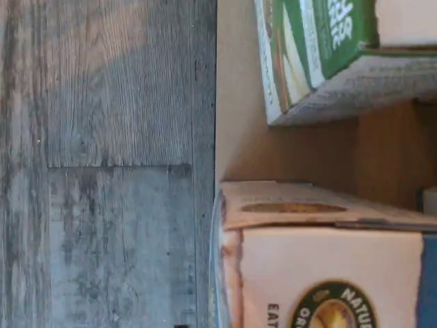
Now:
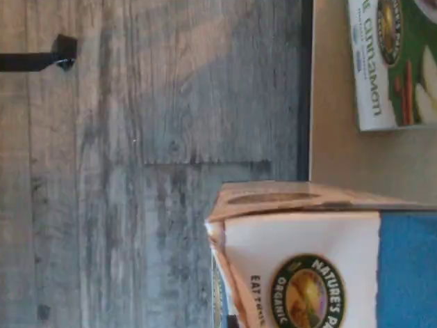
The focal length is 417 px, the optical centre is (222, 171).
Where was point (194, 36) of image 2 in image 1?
[107, 24]
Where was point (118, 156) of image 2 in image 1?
[21, 158]
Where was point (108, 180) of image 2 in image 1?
[9, 185]
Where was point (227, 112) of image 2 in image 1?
[143, 109]
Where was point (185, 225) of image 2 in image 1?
[95, 237]
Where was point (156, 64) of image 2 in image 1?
[64, 55]
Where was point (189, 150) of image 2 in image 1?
[100, 151]
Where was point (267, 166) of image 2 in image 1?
[188, 170]
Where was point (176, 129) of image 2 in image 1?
[85, 127]
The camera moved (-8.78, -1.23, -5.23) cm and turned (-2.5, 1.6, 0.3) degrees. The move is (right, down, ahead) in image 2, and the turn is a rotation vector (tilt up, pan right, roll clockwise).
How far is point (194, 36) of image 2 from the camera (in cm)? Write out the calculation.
Same point in image 1: (107, 24)
Lens distortion: small
Without the rotation = (107, 24) rotated by (2.5, -1.6, -0.3) degrees = (91, 3)
Shift in x = 91 − 194 = -103 px
Pixels from centre = 91 − 222 = -131 px
Depth = (focal length × move right − pixels from centre × move ahead) ÷ shift = (417 × (-8.78) − (-131) × (-5.23)) ÷ (-103) = (-3661.26 − 685.13) ÷ (-103) = -4346.39 ÷ (-103) = 42.2 cm
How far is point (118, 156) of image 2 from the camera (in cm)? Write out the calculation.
Same point in image 1: (21, 158)
Lens distortion: small
Without the rotation = (21, 158) rotated by (2.5, -1.6, -0.3) degrees = (6, 141)
Shift in x = 6 − 118 = -112 px
Pixels from centre = 6 − 222 = -216 px
Depth = (focal length × move right − pixels from centre × move ahead) ÷ shift = (417 × (-8.78) − (-216) × (-5.23)) ÷ (-112) = (-3661.26 − 1129.68) ÷ (-112) = -4790.94 ÷ (-112) = 42.8 cm
